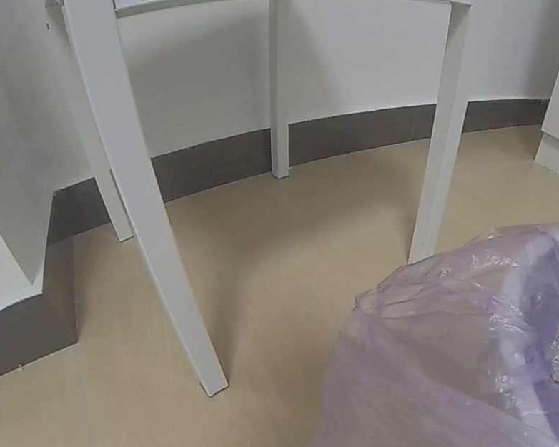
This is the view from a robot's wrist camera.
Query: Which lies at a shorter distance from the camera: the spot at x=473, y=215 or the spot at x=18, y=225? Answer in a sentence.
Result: The closer one is the spot at x=18, y=225.
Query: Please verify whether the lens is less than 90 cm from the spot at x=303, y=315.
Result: Yes.
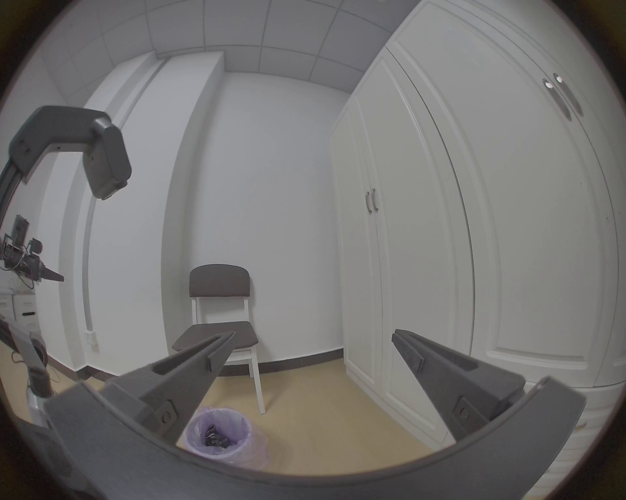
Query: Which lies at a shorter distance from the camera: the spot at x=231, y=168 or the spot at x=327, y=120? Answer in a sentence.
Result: The closer one is the spot at x=231, y=168.
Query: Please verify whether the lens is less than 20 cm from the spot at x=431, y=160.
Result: No.
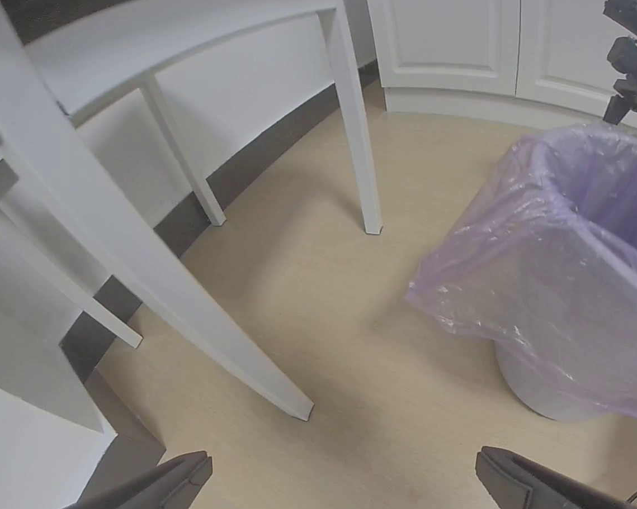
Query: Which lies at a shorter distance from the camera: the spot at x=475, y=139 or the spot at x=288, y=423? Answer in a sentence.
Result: The closer one is the spot at x=288, y=423.
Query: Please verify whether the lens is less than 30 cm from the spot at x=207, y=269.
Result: No.
